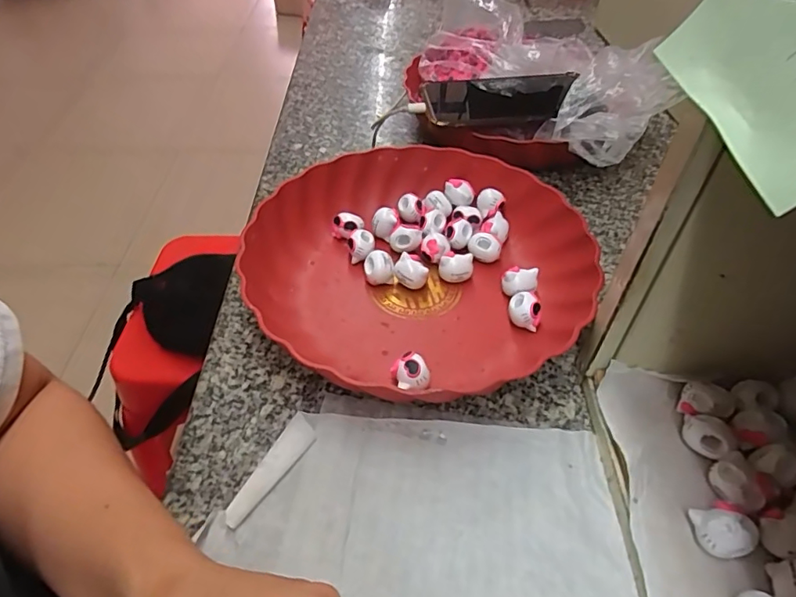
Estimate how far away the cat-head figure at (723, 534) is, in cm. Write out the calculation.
Opposite edges: (692, 530), (758, 530)
Real size ≈ 3.1 cm
Size in pixels = 758 − 692 = 66 px
Focal length ≈ 520 px
Depth = focal length × real size / size in pixels = 520 × 3.1 / 66 = 24.4 cm
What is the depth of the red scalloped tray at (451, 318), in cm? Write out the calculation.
Opposite edges: (238, 273), (603, 273)
Real size ≈ 27.0 cm
Size in pixels = 603 − 238 = 365 px
Depth = focal length × real size / size in pixels = 520 × 27.0 / 365 = 38.5 cm
